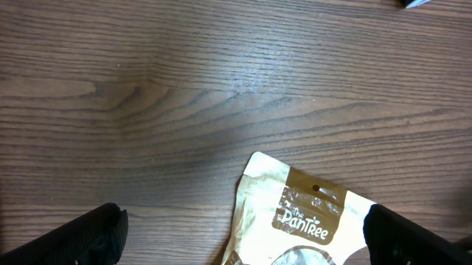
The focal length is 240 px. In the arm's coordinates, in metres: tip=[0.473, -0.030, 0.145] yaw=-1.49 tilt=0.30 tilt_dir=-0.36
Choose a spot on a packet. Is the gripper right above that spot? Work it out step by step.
Packet: at (299, 217)
Going straight down, the gripper lands at: (216, 139)
Offset right in the image ~ 0.082 m
Offset up in the image ~ -0.077 m
Image right, in the arm's axes = (cos(yaw), sin(yaw)) = (cos(-1.49), sin(-1.49)) = (0.081, -0.997)
Image up, in the arm's axes = (-sin(yaw), cos(yaw)) = (0.997, 0.081)
Move = offset right * image right + offset up * image up = 0.082 * (0.081, -0.997) + (-0.077) * (0.997, 0.081) = (-0.070, -0.088) m
New position = tip + move = (0.473, -0.030) + (-0.070, -0.088) = (0.403, -0.118) m
Distance to move = sqrt((-0.070)**2 + (-0.088)**2) = 0.112 m
Lined up (within 0.02 m)? 0.112 >= 0.02, so no
